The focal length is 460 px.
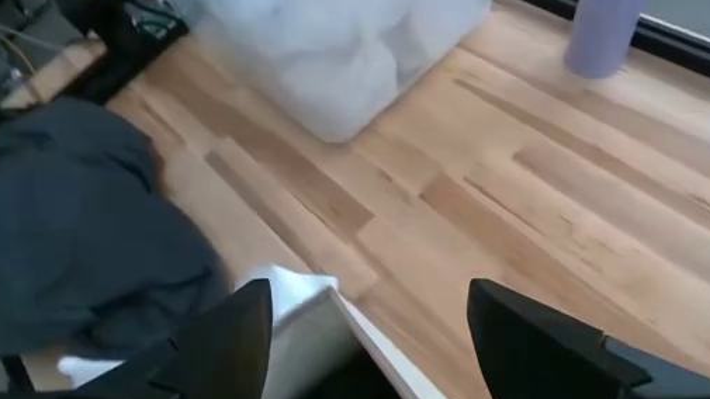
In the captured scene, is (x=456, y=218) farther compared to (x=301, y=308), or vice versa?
(x=456, y=218)

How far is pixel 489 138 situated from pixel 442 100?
7.6 cm

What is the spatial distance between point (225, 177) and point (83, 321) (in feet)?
0.74

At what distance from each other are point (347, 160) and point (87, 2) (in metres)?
0.40

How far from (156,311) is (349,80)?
0.32m

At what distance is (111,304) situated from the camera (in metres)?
0.47

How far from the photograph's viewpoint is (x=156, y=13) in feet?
2.34

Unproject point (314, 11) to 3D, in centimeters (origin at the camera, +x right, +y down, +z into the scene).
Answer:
(-3.6, -16.4, 40.4)

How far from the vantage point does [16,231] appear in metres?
0.47

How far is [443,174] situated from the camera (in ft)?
1.61

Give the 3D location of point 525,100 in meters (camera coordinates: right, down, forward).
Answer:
(0.183, -0.107, 0.510)

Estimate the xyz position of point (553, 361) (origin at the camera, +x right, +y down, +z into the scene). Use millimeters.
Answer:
(31, 26, 73)

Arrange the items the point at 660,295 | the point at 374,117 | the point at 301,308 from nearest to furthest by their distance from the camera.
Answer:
the point at 301,308
the point at 660,295
the point at 374,117

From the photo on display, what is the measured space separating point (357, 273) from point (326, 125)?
0.17 metres

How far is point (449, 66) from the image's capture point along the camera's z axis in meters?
0.56

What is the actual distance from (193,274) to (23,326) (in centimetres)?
17.7

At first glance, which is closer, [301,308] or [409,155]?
[301,308]

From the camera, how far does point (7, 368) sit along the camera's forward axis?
48.8 centimetres

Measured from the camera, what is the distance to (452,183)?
485 mm

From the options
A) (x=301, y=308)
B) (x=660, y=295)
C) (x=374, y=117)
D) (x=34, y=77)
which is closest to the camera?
(x=301, y=308)

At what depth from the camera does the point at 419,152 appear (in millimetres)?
512

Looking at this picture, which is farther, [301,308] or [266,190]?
[266,190]

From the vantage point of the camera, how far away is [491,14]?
0.58 meters
